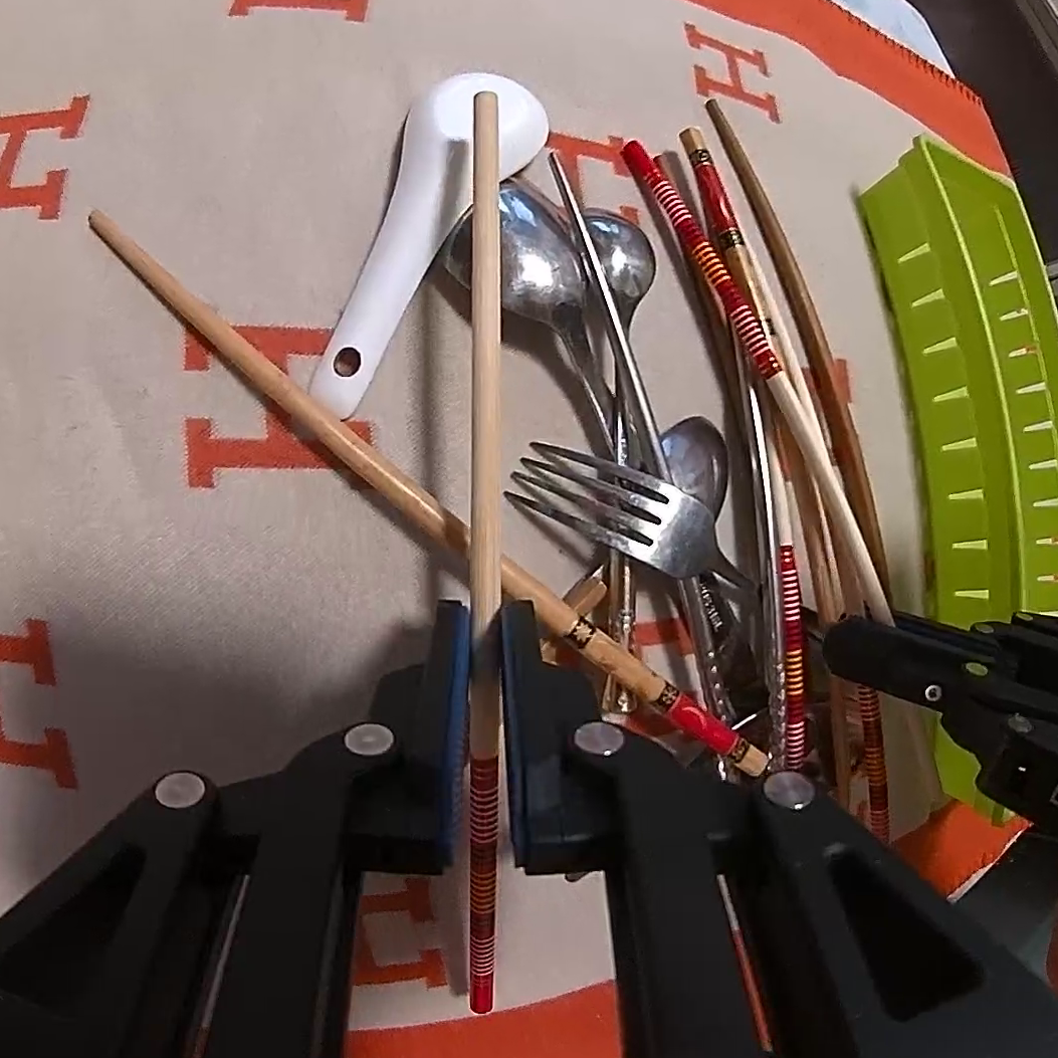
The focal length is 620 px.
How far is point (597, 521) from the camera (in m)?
0.156
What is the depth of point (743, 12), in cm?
22.9
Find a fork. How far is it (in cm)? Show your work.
Position in the image: (628, 509)
Opposite edges: (520, 461), (721, 553)
Span in the image = √((721 - 520)² + (553 - 461)²) = 221 px
Real span ≈ 6.0 cm
Distance = focal length · real span / span in the image = 620 · 6.0 / 221 = 16.8 cm
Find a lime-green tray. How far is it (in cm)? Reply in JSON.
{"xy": [980, 342], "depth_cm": 18.0}
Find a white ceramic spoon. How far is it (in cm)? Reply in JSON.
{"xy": [432, 192], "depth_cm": 14.8}
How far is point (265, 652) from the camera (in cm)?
13.5
